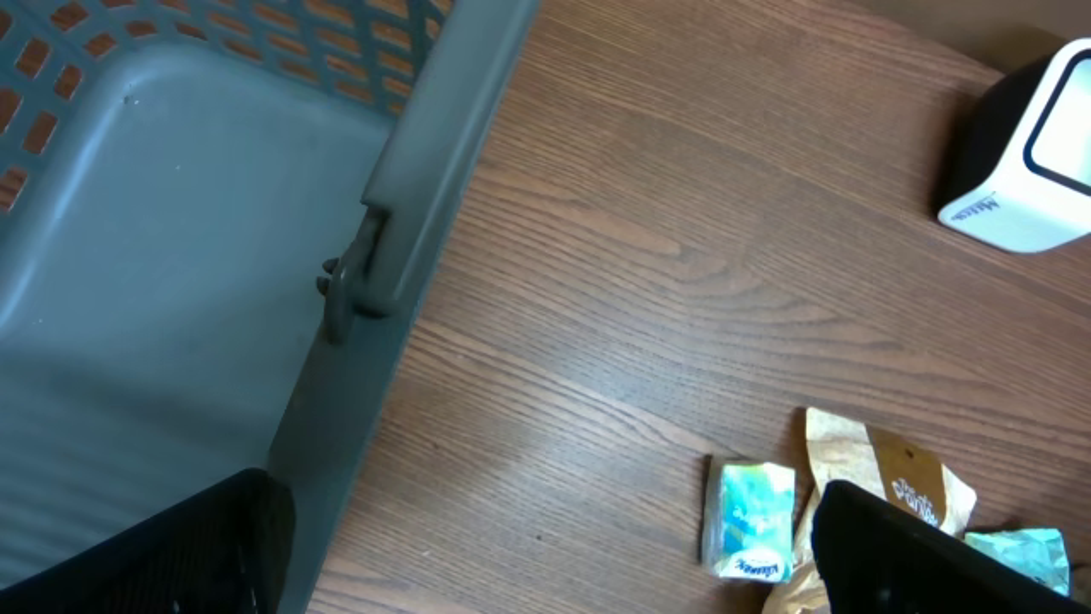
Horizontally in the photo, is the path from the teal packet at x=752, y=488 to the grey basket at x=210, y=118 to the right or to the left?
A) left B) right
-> A
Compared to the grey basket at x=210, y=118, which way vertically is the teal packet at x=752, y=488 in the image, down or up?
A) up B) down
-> B
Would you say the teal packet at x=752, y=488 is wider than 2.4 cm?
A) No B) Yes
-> B
